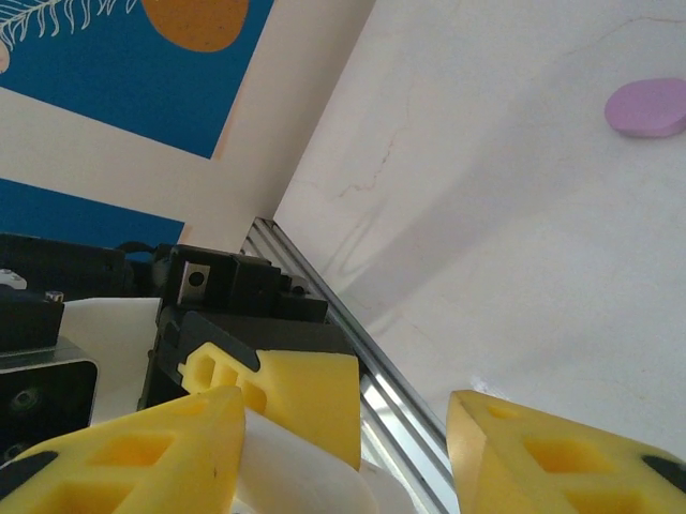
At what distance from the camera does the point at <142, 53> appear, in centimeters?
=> Approximately 59.0 centimeters
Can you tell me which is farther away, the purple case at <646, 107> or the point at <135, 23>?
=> The point at <135, 23>
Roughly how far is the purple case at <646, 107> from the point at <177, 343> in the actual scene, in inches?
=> Approximately 14.7 inches
